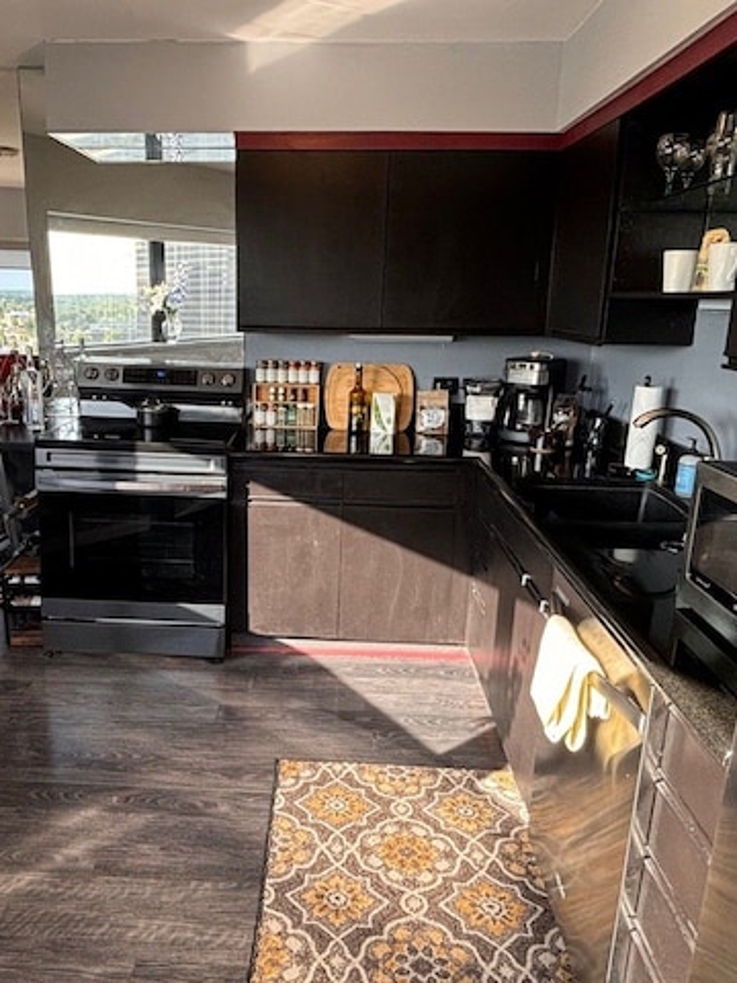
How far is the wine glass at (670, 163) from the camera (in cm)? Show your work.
Edges: (675, 133), (667, 194)
Real size: about 18.1 cm
Apparent size = sqrt((675 - 667)^2 + (194 - 133)^2) = 62 px
Focal length: about 770 px
Depth = focal length * real size / apparent size = 770 * 18.1 / 62 = 224.8 cm
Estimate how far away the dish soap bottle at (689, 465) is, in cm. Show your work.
Edges: (695, 438), (680, 497)
Real size: about 18.3 cm
Apparent size = sqrt((695 - 680)^2 + (497 - 438)^2) = 61 px
Depth = focal length * real size / apparent size = 770 * 18.3 / 61 = 231.0 cm
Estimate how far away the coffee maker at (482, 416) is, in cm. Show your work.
Edges: (491, 379), (484, 461)
Real size: about 35.2 cm
Apparent size = sqrt((491 - 484)^2 + (461 - 379)^2) = 82 px
Depth = focal length * real size / apparent size = 770 * 35.2 / 82 = 330.5 cm
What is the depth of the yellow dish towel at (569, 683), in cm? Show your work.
Edges: (544, 622), (586, 741)
Real size: about 27.0 cm
Apparent size = sqrt((586 - 544)^2 + (741 - 622)^2) = 126 px
Depth = focal length * real size / apparent size = 770 * 27.0 / 126 = 165.0 cm
